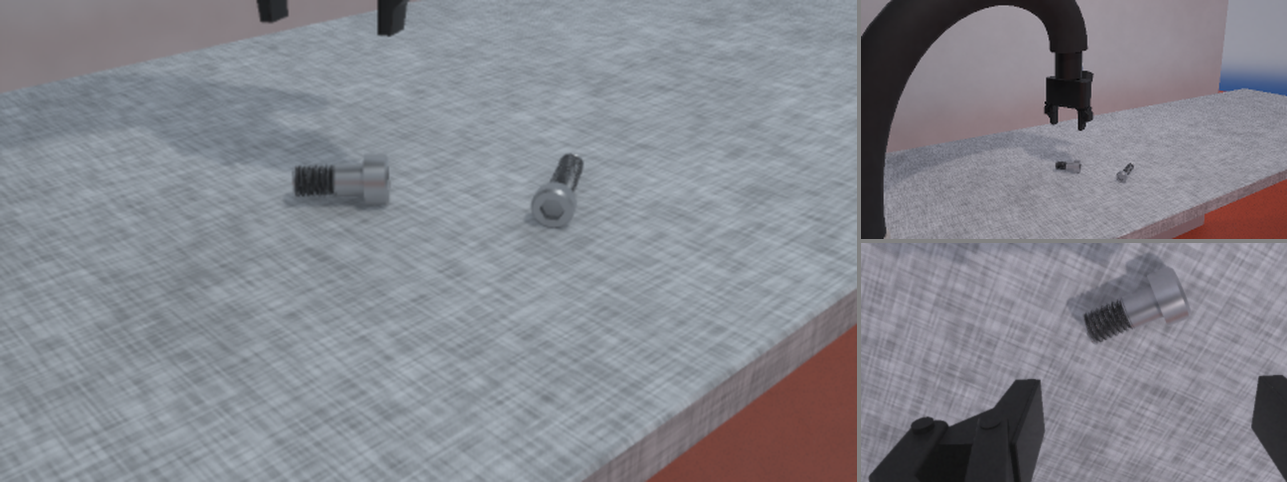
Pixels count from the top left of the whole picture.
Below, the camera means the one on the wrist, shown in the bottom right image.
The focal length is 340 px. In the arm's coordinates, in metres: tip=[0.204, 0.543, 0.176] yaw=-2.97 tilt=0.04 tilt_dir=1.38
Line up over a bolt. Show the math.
Bolt: at (1140, 307)
Spot straight below the gripper: (1132, 313)
Offset right in the picture ≈ 0.004 m
Offset up in the picture ≈ 0.002 m
Picture right, in the arm's axes = (cos(yaw), sin(yaw)) = (cos(-2.97), sin(-2.97)) = (-0.985, -0.171)
Picture up, in the arm's axes = (-sin(yaw), cos(yaw)) = (0.171, -0.985)
Move = offset right × picture right + offset up × picture up = 0.004 × (-0.985, -0.171) + 0.002 × (0.171, -0.985) = (-0.004, -0.003) m
Target = tip + move = (0.204, 0.543) + (-0.004, -0.003) = (0.200, 0.540) m
Distance to move = √((-0.004)² + (-0.003)²) = 0.005 m
Lined up to begin with (within 0.02 m)? 0.005 < 0.02, so yes
